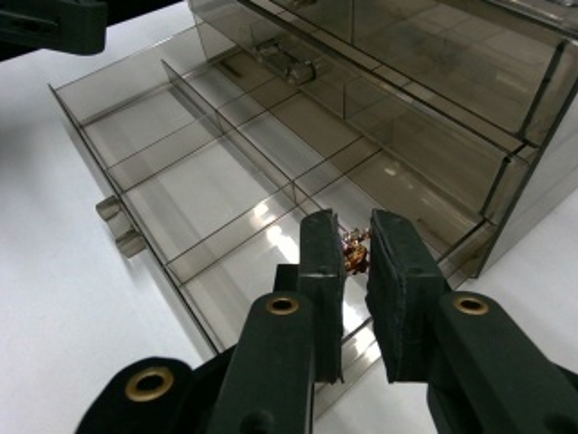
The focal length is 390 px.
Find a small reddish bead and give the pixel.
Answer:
(354, 250)

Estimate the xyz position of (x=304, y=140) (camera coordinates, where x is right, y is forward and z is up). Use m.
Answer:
(0.009, 0.221, 0.043)

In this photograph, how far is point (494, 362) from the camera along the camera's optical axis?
0.051 metres

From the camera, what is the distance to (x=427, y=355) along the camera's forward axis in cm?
6.9

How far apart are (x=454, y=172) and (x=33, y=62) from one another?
1.087ft

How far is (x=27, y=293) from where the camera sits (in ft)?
0.601

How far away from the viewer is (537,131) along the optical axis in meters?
0.097

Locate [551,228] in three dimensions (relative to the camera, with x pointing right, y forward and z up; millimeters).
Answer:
(119, 168, -5)

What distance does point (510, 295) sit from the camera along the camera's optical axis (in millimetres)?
152

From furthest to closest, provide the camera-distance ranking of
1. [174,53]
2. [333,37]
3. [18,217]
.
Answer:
[174,53], [18,217], [333,37]

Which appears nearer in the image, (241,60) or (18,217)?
(18,217)

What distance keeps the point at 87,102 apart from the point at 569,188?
26.8cm

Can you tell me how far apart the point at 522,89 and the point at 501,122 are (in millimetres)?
12

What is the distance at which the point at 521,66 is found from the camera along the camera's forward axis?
9.2 centimetres

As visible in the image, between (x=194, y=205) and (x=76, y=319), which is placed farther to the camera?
(x=194, y=205)

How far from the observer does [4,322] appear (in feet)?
0.577

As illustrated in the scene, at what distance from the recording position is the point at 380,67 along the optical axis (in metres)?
0.137

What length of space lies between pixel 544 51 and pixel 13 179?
0.260 metres
